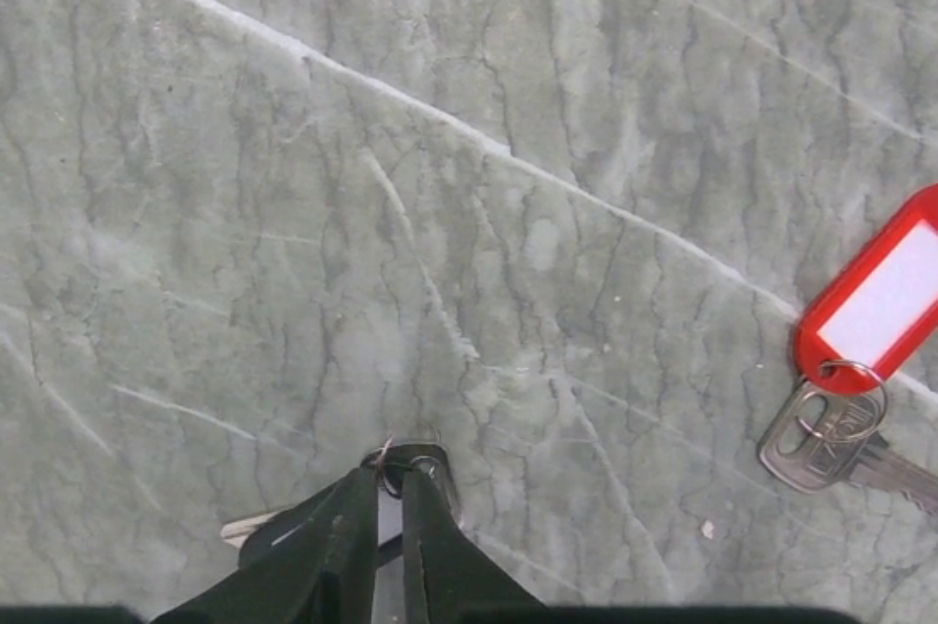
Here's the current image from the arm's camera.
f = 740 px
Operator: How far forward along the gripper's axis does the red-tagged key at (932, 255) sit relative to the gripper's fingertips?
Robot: 1.4 in in the pointing direction.
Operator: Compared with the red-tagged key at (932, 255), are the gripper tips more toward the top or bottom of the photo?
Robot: The gripper tips are closer to the bottom edge than the red-tagged key at (932, 255).
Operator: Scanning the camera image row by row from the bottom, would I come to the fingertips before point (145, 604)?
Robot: No.
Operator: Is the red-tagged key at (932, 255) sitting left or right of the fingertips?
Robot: From what I can see, right.
